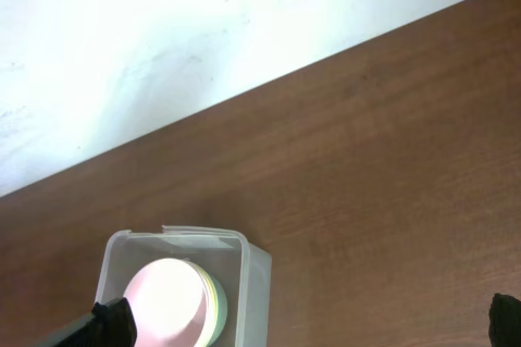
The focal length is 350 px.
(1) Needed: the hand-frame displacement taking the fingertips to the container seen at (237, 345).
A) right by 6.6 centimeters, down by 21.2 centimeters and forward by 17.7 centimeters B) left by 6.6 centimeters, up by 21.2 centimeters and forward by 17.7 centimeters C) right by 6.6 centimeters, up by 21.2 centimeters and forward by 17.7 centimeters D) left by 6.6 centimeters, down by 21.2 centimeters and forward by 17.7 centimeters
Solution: D
